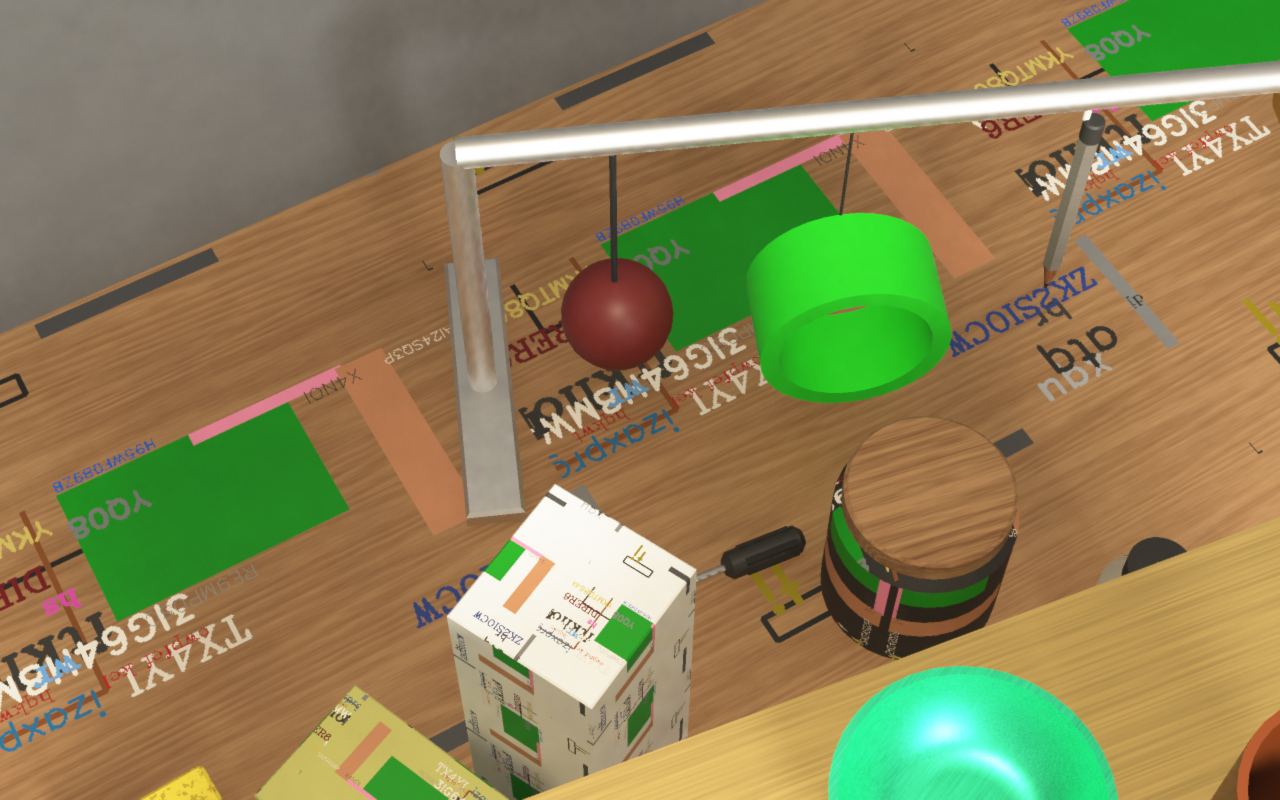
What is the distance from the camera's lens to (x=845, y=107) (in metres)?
0.904

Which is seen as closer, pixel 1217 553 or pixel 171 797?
pixel 1217 553

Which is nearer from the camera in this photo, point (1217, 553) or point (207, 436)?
point (1217, 553)

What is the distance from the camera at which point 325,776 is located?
2.857 feet

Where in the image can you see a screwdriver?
[759,553]

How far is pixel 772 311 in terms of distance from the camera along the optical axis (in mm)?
970

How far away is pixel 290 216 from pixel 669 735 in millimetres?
395

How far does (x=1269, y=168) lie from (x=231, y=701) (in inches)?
25.39

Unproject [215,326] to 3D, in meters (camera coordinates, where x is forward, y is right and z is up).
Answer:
(1.089, -0.229, 0.040)

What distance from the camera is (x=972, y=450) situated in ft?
3.061

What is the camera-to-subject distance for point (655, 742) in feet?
2.929

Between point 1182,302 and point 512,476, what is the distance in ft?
1.243

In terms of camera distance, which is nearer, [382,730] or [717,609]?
[382,730]

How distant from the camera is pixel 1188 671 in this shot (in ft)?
2.327

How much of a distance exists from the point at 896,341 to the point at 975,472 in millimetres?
116

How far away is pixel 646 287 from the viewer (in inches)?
39.26

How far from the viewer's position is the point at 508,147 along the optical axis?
0.893 meters

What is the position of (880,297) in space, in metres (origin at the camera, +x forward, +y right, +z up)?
(0.950, 0.113, 0.048)

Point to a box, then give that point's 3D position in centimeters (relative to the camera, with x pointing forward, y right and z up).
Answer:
(572, 649), at (78.2, -2.6, -9.7)
